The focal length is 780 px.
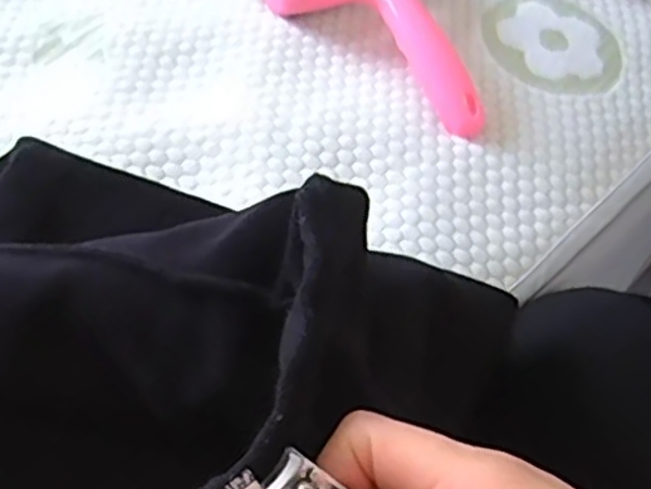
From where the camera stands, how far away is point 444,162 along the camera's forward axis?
50.4 cm

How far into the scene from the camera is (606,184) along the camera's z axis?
0.52 metres

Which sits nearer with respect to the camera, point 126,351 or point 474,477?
point 474,477

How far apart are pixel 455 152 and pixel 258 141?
126 mm

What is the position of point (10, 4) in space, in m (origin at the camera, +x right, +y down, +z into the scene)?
(-0.220, -0.164, 0.575)

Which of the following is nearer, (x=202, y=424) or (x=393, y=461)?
(x=393, y=461)

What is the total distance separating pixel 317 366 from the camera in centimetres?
23.1

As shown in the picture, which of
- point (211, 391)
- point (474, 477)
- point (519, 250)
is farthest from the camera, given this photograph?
point (519, 250)

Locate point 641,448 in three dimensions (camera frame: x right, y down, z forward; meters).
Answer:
(0.159, 0.103, 0.380)

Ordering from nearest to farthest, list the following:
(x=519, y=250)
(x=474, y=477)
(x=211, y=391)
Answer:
(x=474, y=477) → (x=211, y=391) → (x=519, y=250)

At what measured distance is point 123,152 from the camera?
48.9 cm

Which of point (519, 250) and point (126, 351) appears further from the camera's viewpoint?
point (519, 250)

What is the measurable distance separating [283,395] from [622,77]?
1.487 feet

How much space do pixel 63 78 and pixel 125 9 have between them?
8.2cm

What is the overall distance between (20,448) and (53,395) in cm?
2.6

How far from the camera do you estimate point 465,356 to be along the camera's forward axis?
33.8 cm

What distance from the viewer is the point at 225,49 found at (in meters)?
0.56

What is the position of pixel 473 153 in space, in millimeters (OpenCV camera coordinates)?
(95, -56, 511)

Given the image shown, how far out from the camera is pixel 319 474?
0.20 metres

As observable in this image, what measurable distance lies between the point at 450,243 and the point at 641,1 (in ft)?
0.95

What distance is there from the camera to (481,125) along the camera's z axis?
51.8cm

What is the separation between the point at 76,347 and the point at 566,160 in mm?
344

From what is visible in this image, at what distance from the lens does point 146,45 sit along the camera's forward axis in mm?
555
